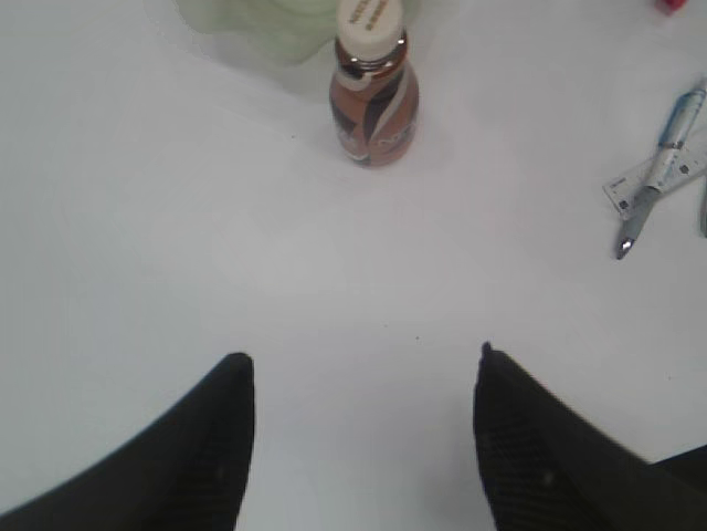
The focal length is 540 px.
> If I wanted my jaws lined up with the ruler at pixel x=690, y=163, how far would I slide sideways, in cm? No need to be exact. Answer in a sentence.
Lining my fingers up with the ruler at pixel x=690, y=163 takes a sideways move of 23 cm to the right.
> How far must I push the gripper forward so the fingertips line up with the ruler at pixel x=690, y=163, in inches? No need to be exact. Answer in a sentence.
To be level with the ruler at pixel x=690, y=163, the gripper must still advance 11 in.
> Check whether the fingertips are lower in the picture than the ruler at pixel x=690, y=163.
Yes.
